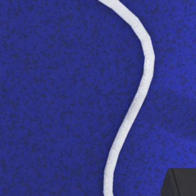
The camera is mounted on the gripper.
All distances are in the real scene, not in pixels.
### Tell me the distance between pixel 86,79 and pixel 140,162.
Taking depth into account, pixel 86,79 and pixel 140,162 are 6.6 centimetres apart.

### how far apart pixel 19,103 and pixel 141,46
The vector from pixel 19,103 to pixel 141,46 has a length of 8.3 centimetres.

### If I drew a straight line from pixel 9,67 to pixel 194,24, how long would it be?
A straight line from pixel 9,67 to pixel 194,24 would be 11.6 centimetres long.

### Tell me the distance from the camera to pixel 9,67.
The distance between the lens and pixel 9,67 is 19.1 centimetres.

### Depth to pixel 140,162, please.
The camera depth at pixel 140,162 is 21.4 centimetres.

